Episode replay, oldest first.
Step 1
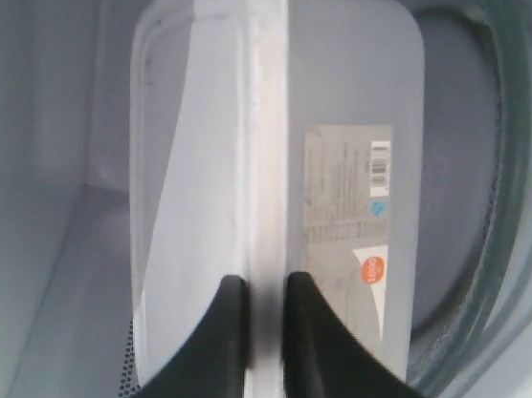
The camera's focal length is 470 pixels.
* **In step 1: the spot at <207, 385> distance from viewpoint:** 7.1 cm
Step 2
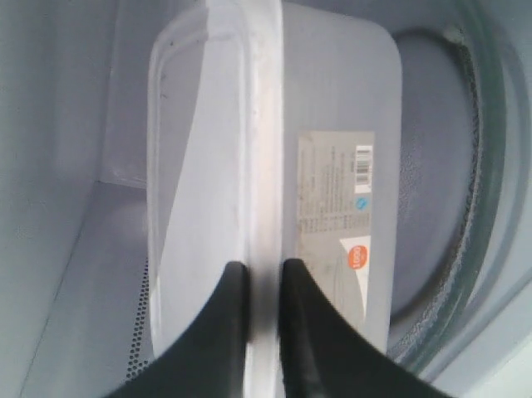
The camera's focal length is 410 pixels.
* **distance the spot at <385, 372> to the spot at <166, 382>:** 3.4 cm
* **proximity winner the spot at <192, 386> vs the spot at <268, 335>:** the spot at <192, 386>
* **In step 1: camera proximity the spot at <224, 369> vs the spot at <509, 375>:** the spot at <224, 369>
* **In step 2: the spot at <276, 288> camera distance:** 10.0 cm
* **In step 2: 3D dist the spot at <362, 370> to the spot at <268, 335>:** 3.8 cm
